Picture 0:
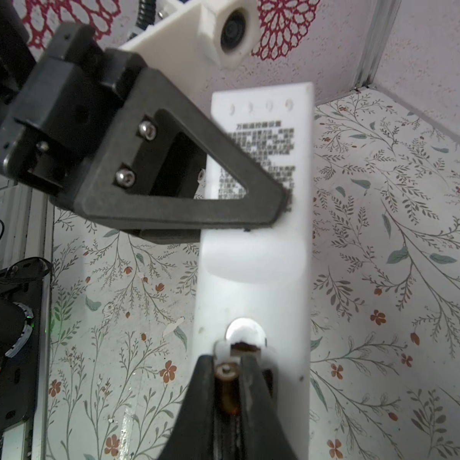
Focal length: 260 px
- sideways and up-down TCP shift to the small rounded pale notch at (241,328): right 6 millimetres; up 9 millimetres
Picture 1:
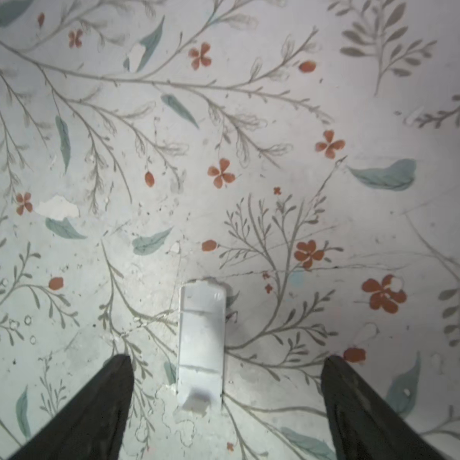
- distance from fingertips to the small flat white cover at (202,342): 40 millimetres
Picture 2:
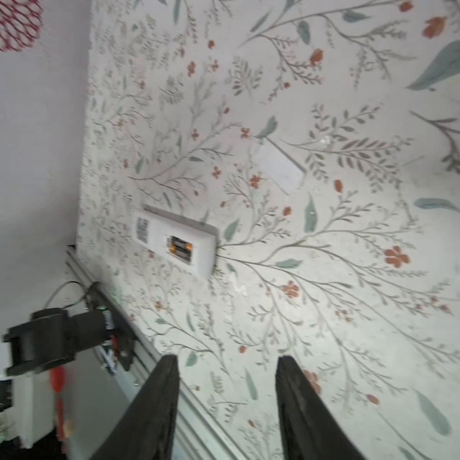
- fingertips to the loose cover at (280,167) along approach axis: 173 millimetres
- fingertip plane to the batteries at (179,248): 209 millimetres
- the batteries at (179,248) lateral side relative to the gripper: left
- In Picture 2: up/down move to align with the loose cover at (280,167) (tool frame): up 24 millimetres
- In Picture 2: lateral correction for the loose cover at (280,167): right 52 millimetres
